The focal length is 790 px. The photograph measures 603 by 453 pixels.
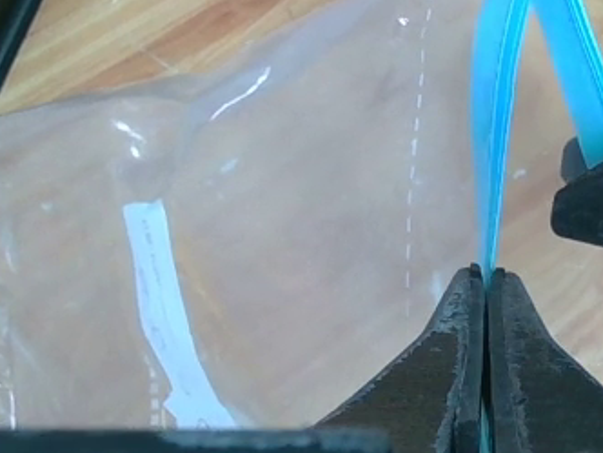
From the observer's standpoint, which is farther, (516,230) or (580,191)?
(516,230)

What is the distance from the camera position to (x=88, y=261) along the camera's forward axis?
0.338 m

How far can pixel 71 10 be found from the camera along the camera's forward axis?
0.349 metres

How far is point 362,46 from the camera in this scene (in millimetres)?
349

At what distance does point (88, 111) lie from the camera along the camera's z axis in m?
0.344

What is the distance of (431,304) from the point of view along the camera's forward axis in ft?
1.104

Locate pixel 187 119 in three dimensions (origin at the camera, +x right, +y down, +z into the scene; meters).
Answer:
(-0.045, -0.045, 0.344)

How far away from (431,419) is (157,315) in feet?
0.862

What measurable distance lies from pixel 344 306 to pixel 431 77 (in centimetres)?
10.8

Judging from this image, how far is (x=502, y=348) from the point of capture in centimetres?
10.3

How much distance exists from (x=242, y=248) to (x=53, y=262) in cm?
7.1

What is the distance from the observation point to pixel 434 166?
1.125 ft

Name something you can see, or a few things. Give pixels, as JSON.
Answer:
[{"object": "light-blue zipper", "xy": [513, 26]}]

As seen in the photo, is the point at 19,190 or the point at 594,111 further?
the point at 19,190

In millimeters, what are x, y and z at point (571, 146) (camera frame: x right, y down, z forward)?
(69, -20, 192)

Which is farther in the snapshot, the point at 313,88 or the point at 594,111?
the point at 313,88

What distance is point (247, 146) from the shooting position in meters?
0.343

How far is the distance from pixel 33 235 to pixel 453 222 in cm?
16.7
